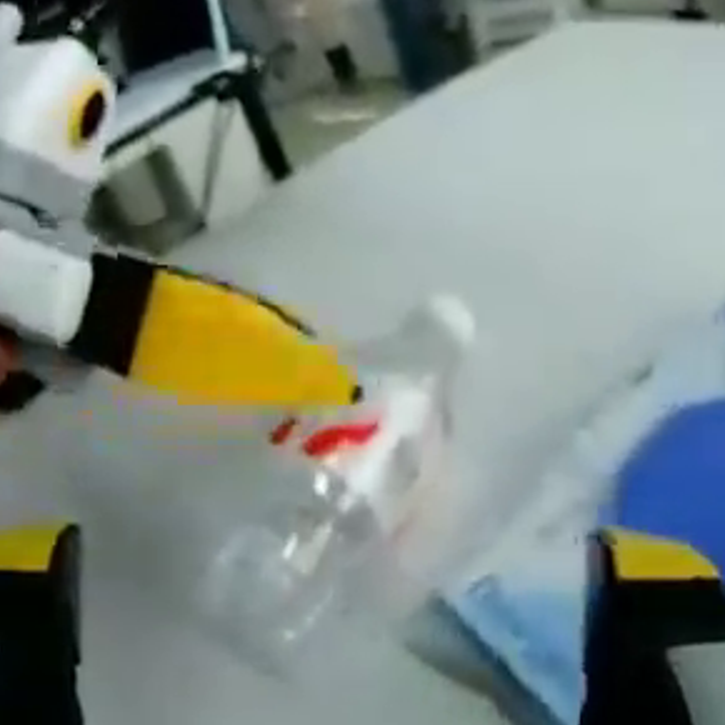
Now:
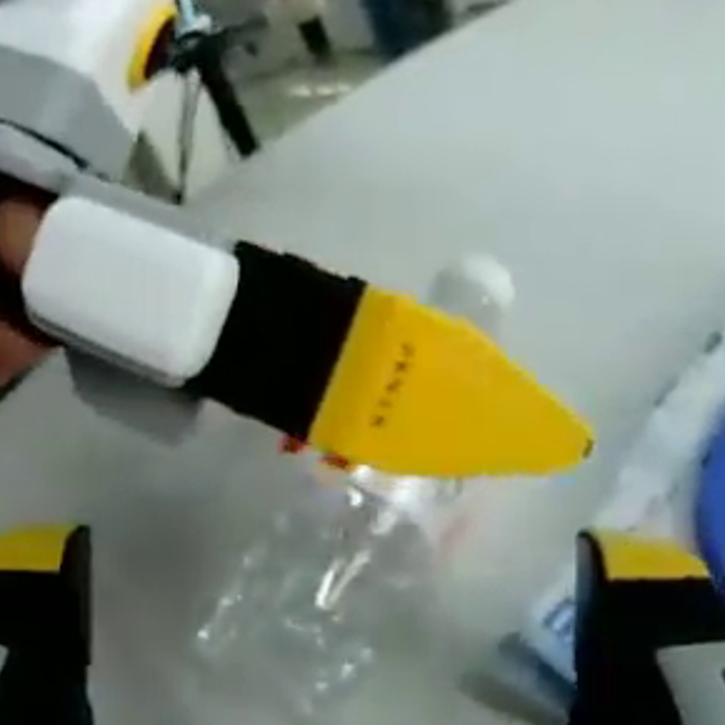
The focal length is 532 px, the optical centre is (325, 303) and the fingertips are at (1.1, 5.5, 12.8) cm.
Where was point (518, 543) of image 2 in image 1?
[458, 532]
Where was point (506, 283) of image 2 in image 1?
[467, 321]
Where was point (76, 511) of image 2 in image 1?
[79, 507]
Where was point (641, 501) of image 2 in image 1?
[560, 504]
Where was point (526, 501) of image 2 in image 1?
[466, 498]
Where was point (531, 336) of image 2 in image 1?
[486, 368]
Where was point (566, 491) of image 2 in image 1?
[499, 492]
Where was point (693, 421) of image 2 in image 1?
[615, 442]
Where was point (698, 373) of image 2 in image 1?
[623, 401]
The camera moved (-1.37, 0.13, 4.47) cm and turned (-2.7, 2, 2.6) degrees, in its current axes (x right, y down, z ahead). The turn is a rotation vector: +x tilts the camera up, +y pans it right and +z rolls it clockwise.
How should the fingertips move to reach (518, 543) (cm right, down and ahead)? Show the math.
In image 1: (458, 532)
Lens distortion: too large to triangulate
Depth ~ 15.1 cm
Right of the camera ~ 6.2 cm
Down from the camera ~ 7.7 cm
From the fingertips = (right, down, depth) - fingertips = (6.2, 7.7, 15.1) - (1.1, 5.5, 12.8) = (5.1, 2.2, 2.3) cm
Would the fingertips close on that exact spot? no
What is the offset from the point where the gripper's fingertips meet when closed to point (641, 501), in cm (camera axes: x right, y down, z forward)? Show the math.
In image 1: (560, 504)
Lens distortion: too large to triangulate
Depth ~ 13.5 cm
Right of the camera ~ 9.7 cm
Down from the camera ~ 6.1 cm
From the fingertips = (right, down, depth) - fingertips = (9.7, 6.1, 13.5) - (1.1, 5.5, 12.8) = (8.6, 0.6, 0.7) cm
Would the fingertips close on that exact spot? no
